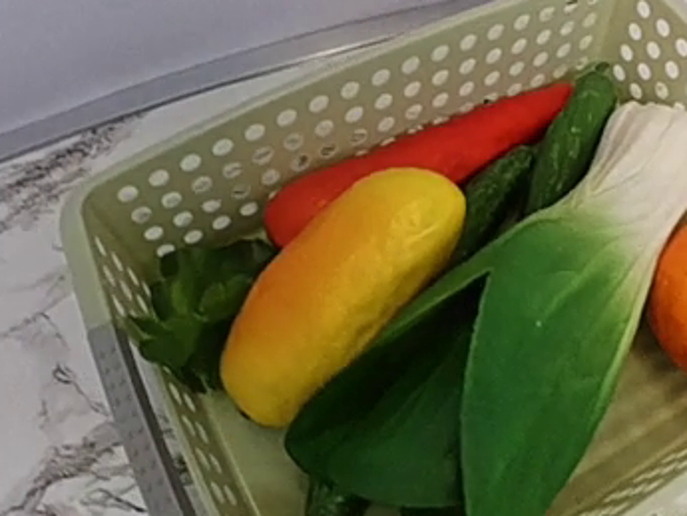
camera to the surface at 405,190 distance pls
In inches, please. 9.7 in.
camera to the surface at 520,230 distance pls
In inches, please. 9.1 in.
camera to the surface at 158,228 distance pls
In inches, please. 11.7 in.
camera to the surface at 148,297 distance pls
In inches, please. 11.8 in.
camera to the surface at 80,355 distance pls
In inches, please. 12.6 in.
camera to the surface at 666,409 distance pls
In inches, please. 10.7 in.
